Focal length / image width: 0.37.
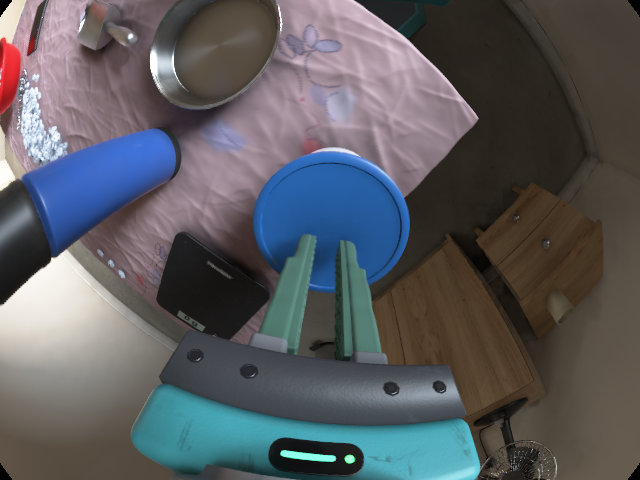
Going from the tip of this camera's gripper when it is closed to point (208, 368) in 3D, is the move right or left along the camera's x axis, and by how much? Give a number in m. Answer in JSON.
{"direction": "left", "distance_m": 0.032}

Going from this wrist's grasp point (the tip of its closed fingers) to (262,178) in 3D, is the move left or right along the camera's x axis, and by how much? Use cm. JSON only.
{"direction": "left", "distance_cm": 7.2}

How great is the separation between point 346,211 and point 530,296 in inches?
30.35

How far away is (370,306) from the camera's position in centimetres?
10.0

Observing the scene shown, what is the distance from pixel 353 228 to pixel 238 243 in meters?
0.20

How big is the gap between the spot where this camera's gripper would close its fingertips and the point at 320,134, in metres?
0.13

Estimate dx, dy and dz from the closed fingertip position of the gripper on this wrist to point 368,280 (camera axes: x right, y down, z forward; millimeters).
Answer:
(37, 28, 27)

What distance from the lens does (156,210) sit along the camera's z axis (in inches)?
11.55

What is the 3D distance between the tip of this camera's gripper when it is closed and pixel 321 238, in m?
0.01

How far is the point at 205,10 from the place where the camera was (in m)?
0.15

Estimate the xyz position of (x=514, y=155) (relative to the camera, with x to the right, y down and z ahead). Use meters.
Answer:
(0.925, -0.402, 0.797)

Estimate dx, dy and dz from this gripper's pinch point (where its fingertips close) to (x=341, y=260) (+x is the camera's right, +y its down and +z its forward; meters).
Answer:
(0.008, 0.006, -0.032)

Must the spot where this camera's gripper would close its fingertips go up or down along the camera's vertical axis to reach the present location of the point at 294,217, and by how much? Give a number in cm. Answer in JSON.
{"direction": "up", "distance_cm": 2.2}

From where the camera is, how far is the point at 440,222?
1.01m

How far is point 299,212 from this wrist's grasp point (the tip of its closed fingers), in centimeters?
3.2

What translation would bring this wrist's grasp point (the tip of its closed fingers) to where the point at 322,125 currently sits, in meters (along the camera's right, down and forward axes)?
(-0.002, -0.125, 0.057)

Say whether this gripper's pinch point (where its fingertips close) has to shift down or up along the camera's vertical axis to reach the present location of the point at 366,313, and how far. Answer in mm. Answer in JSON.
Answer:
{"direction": "down", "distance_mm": 25}

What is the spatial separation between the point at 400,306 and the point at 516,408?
0.68 metres

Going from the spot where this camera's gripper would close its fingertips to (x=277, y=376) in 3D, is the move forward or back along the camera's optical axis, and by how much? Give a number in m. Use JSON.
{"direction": "back", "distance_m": 0.117}

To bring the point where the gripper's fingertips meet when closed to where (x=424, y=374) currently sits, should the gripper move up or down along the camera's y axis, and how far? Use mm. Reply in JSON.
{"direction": "down", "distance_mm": 33}
